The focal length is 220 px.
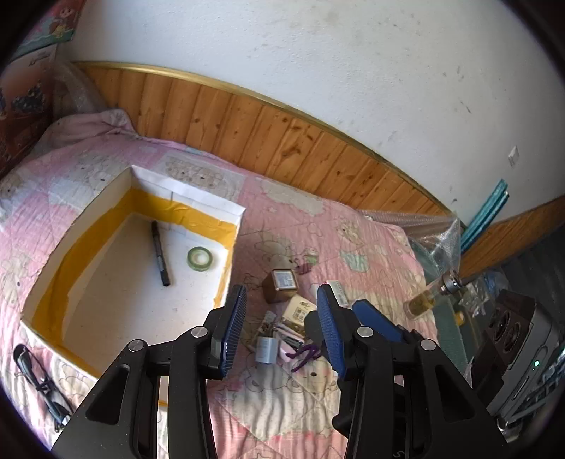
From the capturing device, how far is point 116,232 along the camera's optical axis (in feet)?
1.048

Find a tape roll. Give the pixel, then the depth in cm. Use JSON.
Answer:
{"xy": [199, 258], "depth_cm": 37.3}

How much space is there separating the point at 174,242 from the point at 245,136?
0.372m

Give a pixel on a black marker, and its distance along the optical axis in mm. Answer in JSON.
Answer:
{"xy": [160, 252], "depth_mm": 338}

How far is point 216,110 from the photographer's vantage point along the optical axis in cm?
51.6

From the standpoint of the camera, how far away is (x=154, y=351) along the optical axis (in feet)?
0.222

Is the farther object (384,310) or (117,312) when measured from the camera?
(384,310)

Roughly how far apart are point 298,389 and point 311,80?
26.99 inches

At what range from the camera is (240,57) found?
41.5 cm

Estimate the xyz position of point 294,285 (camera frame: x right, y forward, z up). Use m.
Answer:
(0.026, 0.382, -0.091)

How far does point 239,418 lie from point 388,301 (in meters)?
0.479

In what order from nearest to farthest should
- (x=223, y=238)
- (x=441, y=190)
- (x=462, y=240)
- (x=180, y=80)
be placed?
(x=223, y=238)
(x=180, y=80)
(x=441, y=190)
(x=462, y=240)

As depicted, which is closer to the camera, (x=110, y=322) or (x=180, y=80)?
(x=110, y=322)

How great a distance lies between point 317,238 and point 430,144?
21.06 inches

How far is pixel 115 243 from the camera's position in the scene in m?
0.314

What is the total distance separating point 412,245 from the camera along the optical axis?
82.6 cm

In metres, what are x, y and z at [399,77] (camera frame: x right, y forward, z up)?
(0.341, 0.432, 0.449)

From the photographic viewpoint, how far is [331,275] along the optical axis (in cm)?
50.5

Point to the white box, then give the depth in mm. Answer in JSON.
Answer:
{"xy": [148, 197], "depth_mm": 338}

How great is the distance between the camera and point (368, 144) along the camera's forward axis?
603 millimetres
